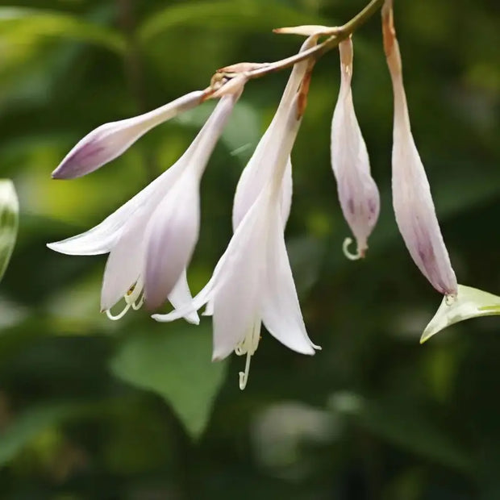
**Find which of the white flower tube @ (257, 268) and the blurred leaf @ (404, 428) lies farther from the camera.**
the blurred leaf

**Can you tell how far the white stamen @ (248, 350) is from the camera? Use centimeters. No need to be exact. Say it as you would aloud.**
twenty-four centimetres

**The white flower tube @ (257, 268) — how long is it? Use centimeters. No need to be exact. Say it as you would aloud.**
five centimetres

